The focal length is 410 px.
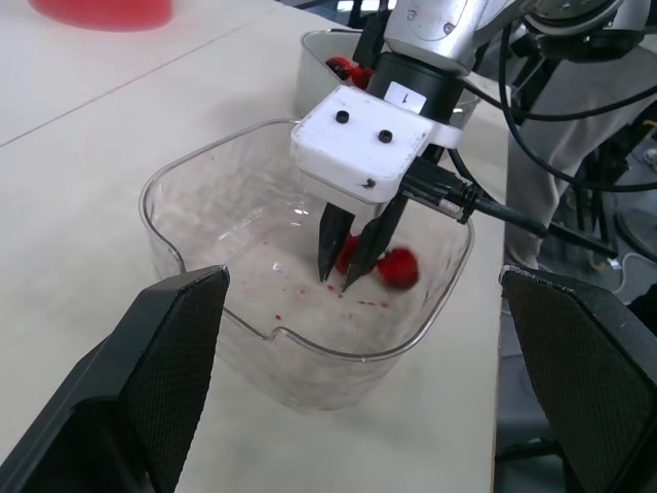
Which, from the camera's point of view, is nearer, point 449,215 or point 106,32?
point 449,215

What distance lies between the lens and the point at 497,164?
456mm

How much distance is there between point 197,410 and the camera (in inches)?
3.07

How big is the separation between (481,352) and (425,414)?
6.7 centimetres

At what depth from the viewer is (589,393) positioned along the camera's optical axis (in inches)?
2.67

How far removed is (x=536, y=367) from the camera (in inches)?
3.31

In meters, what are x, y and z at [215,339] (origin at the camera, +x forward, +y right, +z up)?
(0.090, -0.026, -0.021)

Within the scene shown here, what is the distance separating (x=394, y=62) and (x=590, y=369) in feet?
0.587

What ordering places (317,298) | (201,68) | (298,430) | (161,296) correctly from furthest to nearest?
1. (201,68)
2. (317,298)
3. (298,430)
4. (161,296)

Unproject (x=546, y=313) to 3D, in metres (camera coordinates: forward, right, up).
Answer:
(0.082, 0.044, -0.014)

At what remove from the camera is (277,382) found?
8.23 inches

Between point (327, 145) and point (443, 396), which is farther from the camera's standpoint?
point (443, 396)

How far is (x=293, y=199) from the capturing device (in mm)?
324

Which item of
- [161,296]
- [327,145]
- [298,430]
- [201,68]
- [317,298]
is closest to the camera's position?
[161,296]

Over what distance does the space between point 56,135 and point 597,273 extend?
1.731 m

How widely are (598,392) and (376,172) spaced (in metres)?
0.103

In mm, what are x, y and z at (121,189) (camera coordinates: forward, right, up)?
(291, -150, 41)

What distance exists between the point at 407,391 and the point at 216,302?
6.93 inches

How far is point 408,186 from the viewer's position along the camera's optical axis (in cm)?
16.4

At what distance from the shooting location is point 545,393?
0.263 ft

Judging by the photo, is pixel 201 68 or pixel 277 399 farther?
pixel 201 68

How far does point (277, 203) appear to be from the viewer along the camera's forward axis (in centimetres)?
31.5

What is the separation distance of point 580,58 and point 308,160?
247 millimetres
